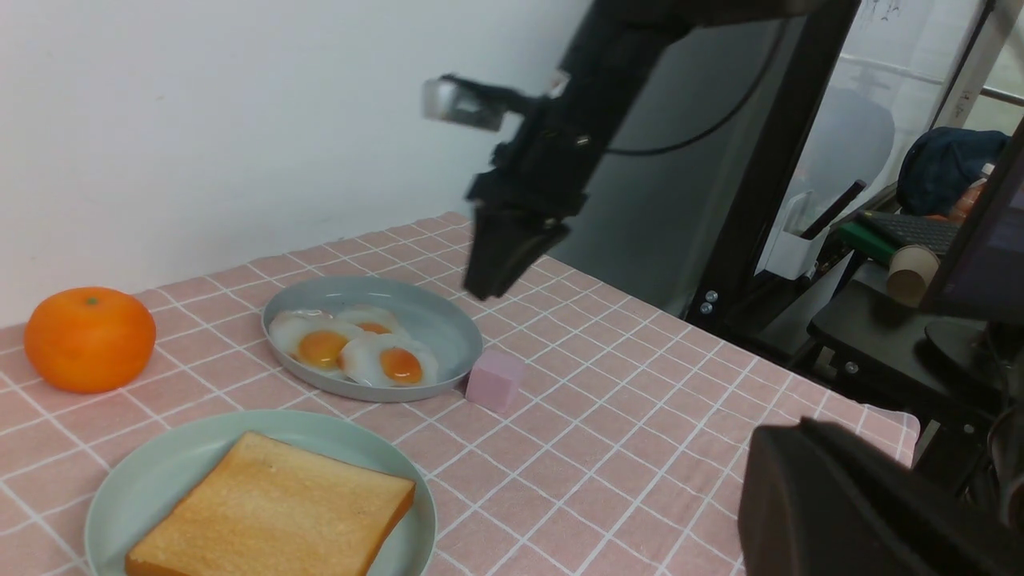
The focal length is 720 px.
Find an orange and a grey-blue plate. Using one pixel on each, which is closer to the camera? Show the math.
Orange: pixel (90, 329), depth ≈ 46.8 cm
Grey-blue plate: pixel (435, 321), depth ≈ 68.5 cm
Depths: 46.8 < 68.5
Answer: orange
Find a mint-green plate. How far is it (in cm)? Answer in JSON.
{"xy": [150, 481], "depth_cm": 43.0}
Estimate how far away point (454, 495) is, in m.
0.51
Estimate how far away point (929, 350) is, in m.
1.05
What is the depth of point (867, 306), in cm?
116.4
